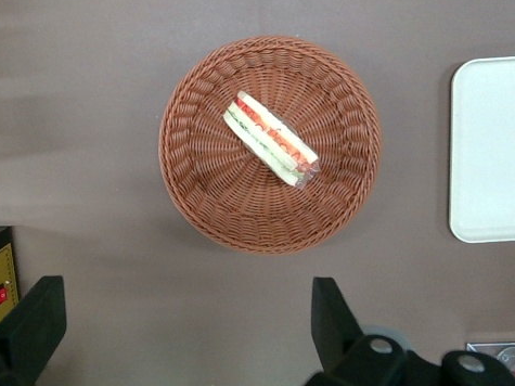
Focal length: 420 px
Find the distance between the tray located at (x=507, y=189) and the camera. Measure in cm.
Approximately 60.4 cm

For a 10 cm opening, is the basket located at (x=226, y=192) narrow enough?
No

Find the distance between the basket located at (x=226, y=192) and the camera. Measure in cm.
Approximately 61.0 cm

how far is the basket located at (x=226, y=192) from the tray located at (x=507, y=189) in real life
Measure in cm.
Approximately 40.7 cm

